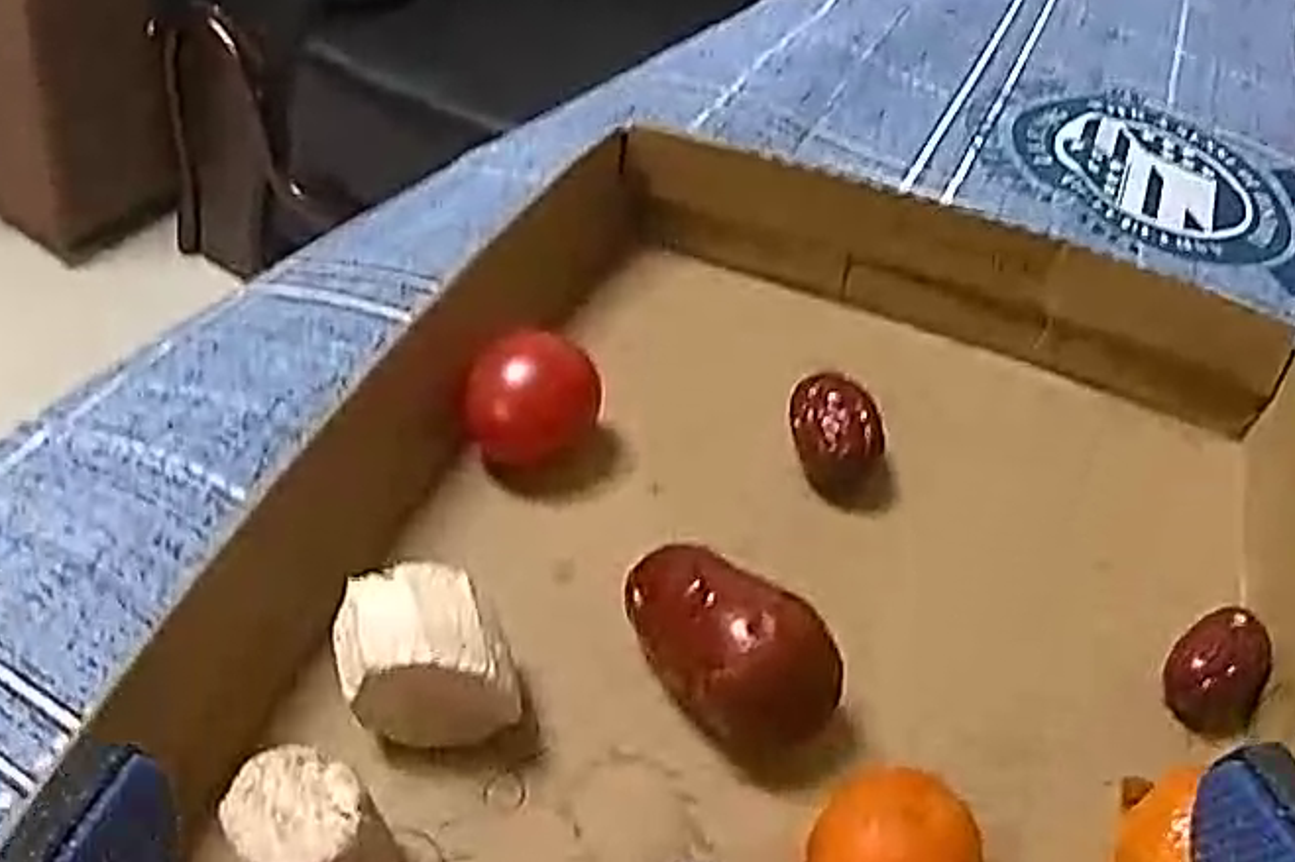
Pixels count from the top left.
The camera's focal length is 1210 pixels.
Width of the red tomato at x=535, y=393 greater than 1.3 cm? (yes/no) yes
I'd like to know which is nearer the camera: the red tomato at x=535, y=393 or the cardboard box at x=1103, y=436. The nearer one is the red tomato.
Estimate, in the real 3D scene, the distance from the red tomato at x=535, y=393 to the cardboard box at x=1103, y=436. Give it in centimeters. approx 15.6 cm
